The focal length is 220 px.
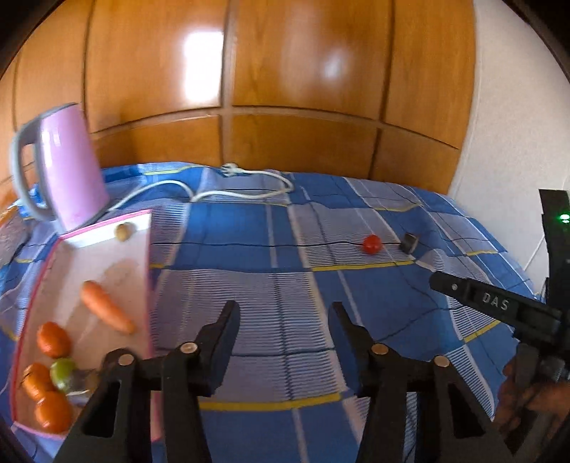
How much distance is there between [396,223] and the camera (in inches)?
14.84

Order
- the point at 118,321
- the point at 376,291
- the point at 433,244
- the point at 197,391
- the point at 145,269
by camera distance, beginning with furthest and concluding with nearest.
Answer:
the point at 433,244
the point at 376,291
the point at 145,269
the point at 118,321
the point at 197,391

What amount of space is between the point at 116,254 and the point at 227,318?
0.253m

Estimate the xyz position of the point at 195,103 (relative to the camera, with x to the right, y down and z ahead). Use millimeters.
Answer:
(-196, -320, 380)

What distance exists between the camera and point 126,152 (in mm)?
404

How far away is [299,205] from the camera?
379mm

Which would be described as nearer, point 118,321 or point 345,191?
point 118,321

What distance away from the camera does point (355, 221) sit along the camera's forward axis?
1.200 feet

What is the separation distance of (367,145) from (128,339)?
24.41 inches

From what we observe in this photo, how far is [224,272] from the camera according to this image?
0.247 meters

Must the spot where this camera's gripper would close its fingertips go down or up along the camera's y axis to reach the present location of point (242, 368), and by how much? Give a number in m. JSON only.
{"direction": "down", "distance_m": 0.064}

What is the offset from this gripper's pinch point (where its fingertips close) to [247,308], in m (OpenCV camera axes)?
(-0.036, 0.026, 0.080)

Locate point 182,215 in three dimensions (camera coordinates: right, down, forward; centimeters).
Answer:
(-15.8, -5.1, 31.6)

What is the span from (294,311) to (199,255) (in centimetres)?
14.0

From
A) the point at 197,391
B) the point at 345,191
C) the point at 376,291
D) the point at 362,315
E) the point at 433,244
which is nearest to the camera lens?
the point at 197,391

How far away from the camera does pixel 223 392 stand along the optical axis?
13.9 cm

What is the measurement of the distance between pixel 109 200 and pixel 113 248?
0.178 metres

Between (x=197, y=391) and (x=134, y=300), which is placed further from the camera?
(x=134, y=300)

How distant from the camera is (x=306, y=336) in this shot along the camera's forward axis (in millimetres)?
191

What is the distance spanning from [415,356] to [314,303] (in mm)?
123

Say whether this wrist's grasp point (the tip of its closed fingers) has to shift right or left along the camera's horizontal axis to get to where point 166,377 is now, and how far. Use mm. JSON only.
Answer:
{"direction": "left", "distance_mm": 39}

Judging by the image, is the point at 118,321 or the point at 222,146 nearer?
the point at 118,321

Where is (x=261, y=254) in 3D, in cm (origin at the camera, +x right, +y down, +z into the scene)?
(-2.8, 0.9, 28.0)

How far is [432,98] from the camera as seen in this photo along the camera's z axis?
410 millimetres

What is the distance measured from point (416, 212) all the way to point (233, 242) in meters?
0.378

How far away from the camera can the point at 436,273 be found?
174 mm

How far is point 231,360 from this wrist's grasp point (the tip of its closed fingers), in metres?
0.081
